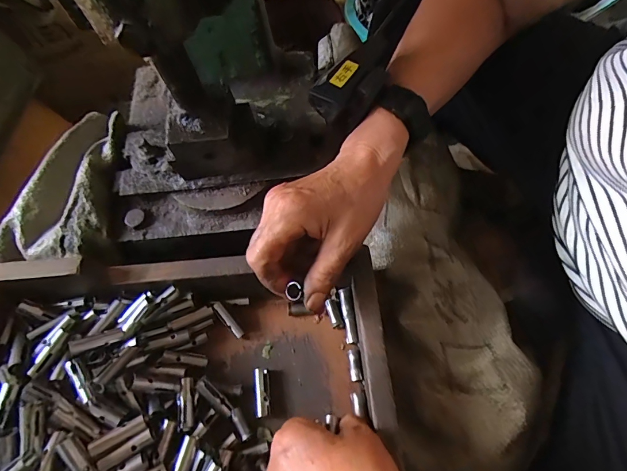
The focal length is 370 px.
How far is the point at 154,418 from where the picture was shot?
0.28 metres

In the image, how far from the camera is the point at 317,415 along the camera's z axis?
310 millimetres

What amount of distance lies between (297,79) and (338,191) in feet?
0.74

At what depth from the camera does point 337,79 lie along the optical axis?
0.928 ft

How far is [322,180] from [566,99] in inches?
18.11

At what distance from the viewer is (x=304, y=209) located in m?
0.25

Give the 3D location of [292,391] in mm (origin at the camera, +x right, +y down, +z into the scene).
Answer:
(-17, 132, 320)

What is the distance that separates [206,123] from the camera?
0.30 metres

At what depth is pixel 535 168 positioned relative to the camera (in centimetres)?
55.5

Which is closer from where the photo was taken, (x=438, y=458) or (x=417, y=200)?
(x=438, y=458)

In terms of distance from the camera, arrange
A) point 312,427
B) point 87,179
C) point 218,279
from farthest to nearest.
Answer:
point 87,179 → point 218,279 → point 312,427

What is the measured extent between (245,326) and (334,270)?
12.6 centimetres

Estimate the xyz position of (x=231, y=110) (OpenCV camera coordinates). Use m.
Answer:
(-0.073, -0.112, 0.336)

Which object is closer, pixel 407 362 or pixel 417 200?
pixel 407 362

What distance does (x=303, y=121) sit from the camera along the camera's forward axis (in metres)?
0.38

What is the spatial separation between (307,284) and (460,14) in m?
0.25

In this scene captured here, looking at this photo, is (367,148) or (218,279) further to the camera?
(218,279)

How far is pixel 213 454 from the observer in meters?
0.27

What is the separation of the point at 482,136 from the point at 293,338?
16.34 inches

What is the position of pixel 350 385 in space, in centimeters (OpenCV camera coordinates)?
(3.1, 12.6, 31.9)

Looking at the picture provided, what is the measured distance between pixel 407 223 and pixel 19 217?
0.37 meters

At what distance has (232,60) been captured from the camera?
1.316ft

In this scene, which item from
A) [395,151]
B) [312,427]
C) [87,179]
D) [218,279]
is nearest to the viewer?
[312,427]
